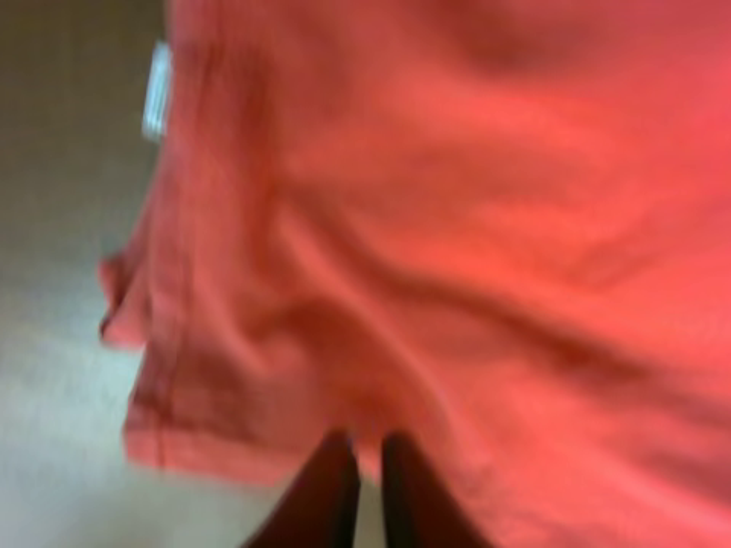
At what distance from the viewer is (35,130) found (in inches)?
9.33

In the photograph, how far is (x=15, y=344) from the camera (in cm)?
28.9

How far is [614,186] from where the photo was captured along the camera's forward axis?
129 mm

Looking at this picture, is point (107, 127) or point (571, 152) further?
point (107, 127)

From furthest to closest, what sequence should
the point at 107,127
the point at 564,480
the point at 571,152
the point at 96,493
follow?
the point at 96,493 > the point at 107,127 > the point at 564,480 > the point at 571,152

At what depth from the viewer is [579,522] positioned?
169 millimetres

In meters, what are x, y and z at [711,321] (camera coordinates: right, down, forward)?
(0.096, 0.013, 0.136)

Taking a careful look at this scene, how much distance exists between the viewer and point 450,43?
0.128 m

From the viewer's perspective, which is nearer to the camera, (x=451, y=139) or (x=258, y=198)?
(x=451, y=139)

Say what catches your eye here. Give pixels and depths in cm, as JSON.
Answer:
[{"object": "shirt", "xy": [524, 229], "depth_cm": 14.3}]

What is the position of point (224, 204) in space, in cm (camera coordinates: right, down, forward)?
(-5.0, -2.4, 17.4)

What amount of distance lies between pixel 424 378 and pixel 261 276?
67 millimetres

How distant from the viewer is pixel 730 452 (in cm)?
14.4

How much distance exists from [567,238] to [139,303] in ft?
0.565

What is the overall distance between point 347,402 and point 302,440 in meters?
0.022

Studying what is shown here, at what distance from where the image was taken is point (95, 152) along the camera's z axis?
9.03 inches

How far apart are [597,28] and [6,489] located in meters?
0.428

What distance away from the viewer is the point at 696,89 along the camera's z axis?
0.110m
